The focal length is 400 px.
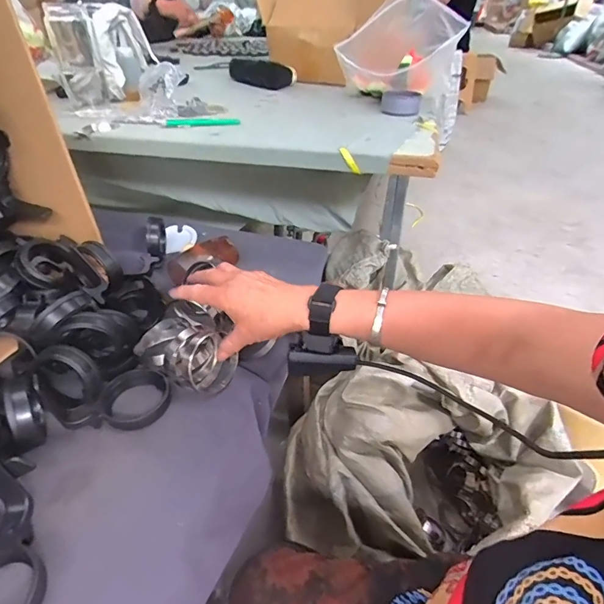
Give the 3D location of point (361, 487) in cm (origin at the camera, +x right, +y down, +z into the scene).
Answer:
(8.6, 26.9, 58.8)

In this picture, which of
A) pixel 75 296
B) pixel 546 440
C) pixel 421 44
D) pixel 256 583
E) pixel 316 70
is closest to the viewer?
pixel 256 583

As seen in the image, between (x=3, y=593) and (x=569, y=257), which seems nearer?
(x=3, y=593)

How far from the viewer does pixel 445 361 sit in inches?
15.27

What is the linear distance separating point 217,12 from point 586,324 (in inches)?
75.24

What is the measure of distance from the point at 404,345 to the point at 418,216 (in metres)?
1.45

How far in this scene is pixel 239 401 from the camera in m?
0.44

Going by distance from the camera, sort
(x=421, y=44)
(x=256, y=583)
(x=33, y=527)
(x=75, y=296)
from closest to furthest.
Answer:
(x=33, y=527) → (x=256, y=583) → (x=75, y=296) → (x=421, y=44)

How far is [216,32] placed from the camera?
1710 millimetres

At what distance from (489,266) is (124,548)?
4.858ft

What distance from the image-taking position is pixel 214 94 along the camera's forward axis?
0.94m

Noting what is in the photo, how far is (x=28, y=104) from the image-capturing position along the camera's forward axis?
0.48 meters

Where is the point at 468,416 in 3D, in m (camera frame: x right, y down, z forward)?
(0.281, 0.193, 0.684)

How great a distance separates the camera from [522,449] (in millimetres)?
708

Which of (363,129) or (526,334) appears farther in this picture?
(363,129)

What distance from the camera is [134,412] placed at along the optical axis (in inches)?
17.07

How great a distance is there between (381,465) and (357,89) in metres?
0.69

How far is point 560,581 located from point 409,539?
0.41 meters

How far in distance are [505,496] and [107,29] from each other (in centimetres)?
103.7

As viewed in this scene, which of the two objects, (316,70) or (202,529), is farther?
(316,70)

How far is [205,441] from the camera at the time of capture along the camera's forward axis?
41.0 cm

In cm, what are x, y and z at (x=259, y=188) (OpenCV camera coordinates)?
(-7.5, -20.0, 71.5)

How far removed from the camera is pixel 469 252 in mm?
1565
